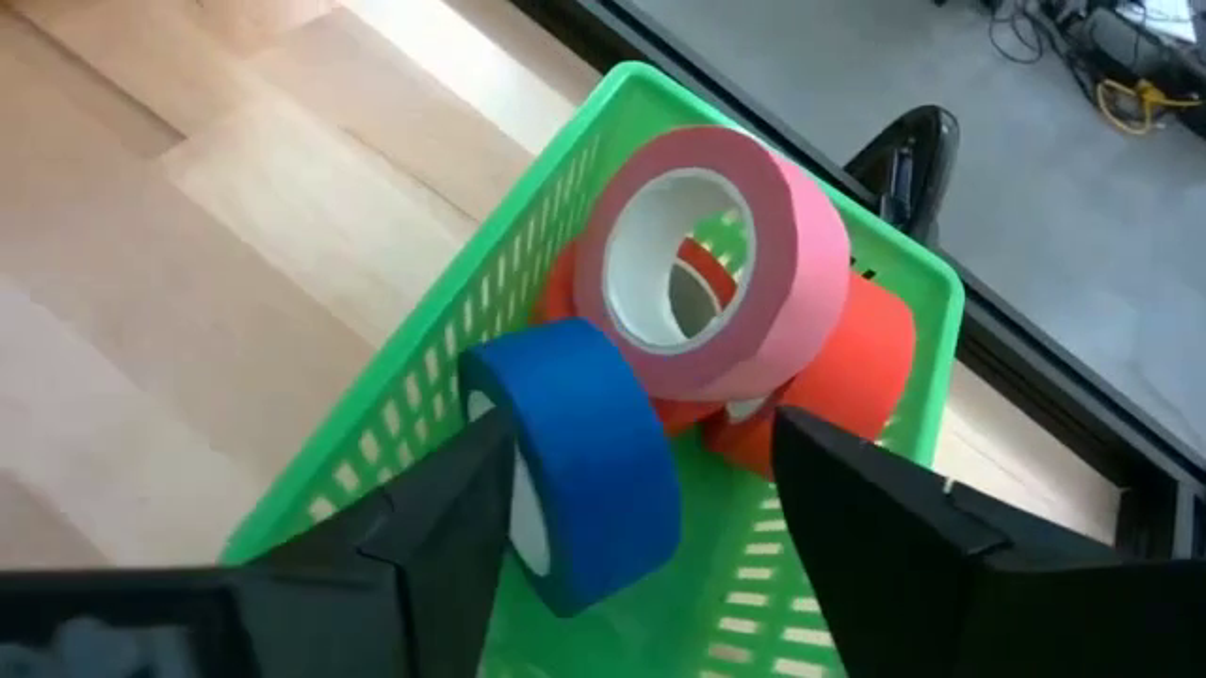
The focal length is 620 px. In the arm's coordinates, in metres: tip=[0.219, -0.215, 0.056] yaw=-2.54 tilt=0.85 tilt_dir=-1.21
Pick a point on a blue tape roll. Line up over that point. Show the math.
Blue tape roll: pixel (596, 501)
Going straight down, the gripper lands at: (652, 444)
Offset right in the image: about -0.010 m
Offset up in the image: about -0.010 m
Image right, in the arm's axes = (cos(yaw), sin(yaw)) = (cos(-2.54), sin(-2.54)) = (-0.824, -0.566)
Image up, in the arm's axes = (-sin(yaw), cos(yaw)) = (0.566, -0.824)
Move = offset right * image right + offset up * image up = -0.010 * (-0.824, -0.566) + (-0.010) * (0.566, -0.824) = (0.003, 0.014) m
Goal = tip + move = (0.219, -0.215) + (0.003, 0.014) = (0.222, -0.201) m
Distance to move = sqrt(0.003^2 + 0.014^2) = 0.014 m
Lined up already (within 0.02 m)? 0.014 < 0.02, so yes
